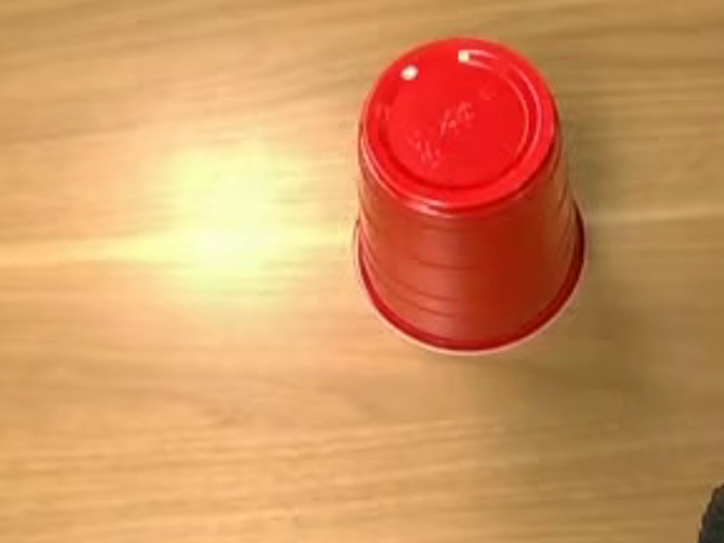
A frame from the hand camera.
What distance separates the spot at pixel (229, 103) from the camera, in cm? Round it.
Around 46 centimeters
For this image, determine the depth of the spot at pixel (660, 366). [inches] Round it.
Around 16 inches
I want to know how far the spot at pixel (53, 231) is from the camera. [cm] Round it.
Around 45 centimeters
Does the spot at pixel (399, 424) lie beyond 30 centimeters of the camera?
Yes
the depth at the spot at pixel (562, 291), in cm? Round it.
Around 40 centimeters
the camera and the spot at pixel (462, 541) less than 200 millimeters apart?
No
